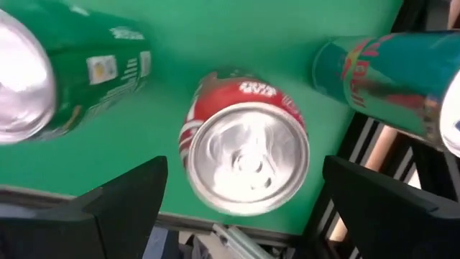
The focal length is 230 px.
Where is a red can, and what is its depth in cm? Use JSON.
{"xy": [246, 152], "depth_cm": 10.2}
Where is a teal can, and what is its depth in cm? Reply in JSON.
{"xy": [389, 85], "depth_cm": 11.2}
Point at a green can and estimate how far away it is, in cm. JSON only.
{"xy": [72, 72], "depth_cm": 9.3}
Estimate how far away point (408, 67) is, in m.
0.102
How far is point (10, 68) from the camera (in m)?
0.084
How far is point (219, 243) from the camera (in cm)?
26.5
